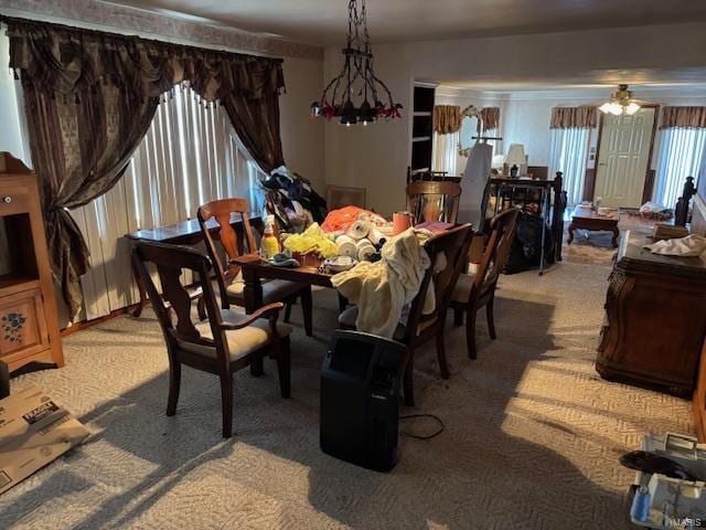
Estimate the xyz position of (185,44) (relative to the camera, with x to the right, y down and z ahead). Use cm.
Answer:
(-134, -176, 424)

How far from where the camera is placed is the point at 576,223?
6.56m

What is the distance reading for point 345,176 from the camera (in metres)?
6.14

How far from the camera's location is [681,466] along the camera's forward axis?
75.6 inches

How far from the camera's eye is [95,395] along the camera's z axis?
295 centimetres

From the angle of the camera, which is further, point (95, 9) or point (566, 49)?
point (566, 49)

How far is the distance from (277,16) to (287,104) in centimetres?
154

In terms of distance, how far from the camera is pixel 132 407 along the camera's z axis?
9.27ft

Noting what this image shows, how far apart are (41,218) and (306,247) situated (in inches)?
60.4

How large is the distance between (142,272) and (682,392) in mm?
2923

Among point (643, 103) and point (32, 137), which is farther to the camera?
point (643, 103)

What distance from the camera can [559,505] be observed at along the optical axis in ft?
7.01

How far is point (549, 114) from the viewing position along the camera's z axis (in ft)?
31.9

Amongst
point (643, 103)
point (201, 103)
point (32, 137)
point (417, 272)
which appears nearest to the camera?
point (417, 272)

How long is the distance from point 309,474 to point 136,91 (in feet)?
9.76

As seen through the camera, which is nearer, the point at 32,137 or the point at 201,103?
the point at 32,137

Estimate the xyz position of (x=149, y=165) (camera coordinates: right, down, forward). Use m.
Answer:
(-1.60, -0.79, 4.17)

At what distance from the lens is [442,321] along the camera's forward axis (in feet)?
9.91

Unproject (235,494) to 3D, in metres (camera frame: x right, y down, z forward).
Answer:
(-0.49, 0.95, 2.20)

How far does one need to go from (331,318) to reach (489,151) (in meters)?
2.14

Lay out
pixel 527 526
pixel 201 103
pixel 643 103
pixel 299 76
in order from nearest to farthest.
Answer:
1. pixel 527 526
2. pixel 201 103
3. pixel 299 76
4. pixel 643 103

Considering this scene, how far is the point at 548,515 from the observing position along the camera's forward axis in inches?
81.9

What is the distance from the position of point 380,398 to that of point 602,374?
1.69 metres
